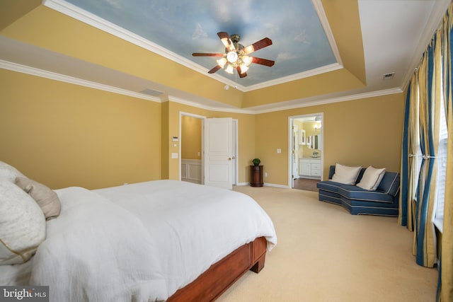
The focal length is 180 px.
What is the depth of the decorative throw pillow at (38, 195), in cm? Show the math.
Edges: (22, 176), (57, 216)
Real size ≈ 33.8 cm
Size in pixels = √((57 - 22)² + (216 - 176)²) = 53 px
Distance = focal length · real size / size in pixels = 180 · 33.8 / 53 = 114.8 cm
